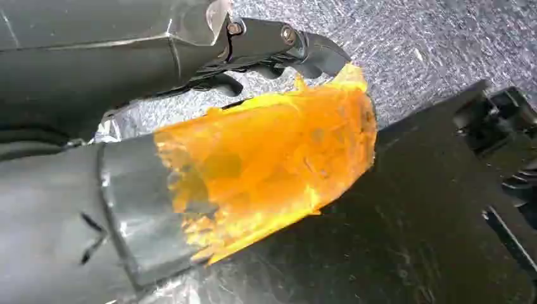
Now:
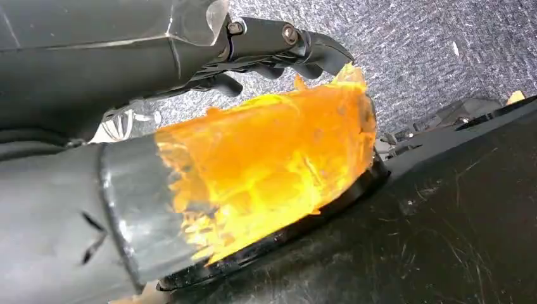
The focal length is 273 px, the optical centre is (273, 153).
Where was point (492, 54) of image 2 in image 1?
[452, 56]
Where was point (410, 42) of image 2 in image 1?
[377, 52]
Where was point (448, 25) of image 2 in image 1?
[409, 34]
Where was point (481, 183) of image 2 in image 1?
[402, 155]
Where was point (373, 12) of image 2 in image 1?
[342, 29]
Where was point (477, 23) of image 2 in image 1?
[434, 30]
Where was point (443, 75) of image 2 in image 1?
[411, 79]
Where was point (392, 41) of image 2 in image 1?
[362, 53]
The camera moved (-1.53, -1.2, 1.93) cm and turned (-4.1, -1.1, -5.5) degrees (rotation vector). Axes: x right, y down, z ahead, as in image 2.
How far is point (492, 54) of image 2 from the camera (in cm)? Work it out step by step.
In image 1: (452, 56)
Lens distortion: small
Without the rotation = (452, 56) rotated by (4.1, 1.1, 5.5) degrees = (474, 51)
Parallax in x = 474 - 492 = -18 px
Pixels from centre = 474 - 273 = 201 px
Depth = (focal length · move right - pixels from centre · move ahead) / parallax = (273 · (-1.53) - 201 · 1.93) / (-18) = (-417.69 - 387.93) / (-18) = -805.62 / (-18) = 44.8 cm
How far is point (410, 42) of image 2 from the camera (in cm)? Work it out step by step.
In image 1: (377, 52)
Lens distortion: small
Without the rotation = (377, 52) rotated by (4.1, 1.1, 5.5) degrees = (397, 39)
Parallax in x = 397 - 410 = -13 px
Pixels from centre = 397 - 273 = 124 px
Depth = (focal length · move right - pixels from centre · move ahead) / parallax = (273 · (-1.53) - 124 · 1.93) / (-13) = (-417.69 - 239.32) / (-13) = -657.01 / (-13) = 50.5 cm
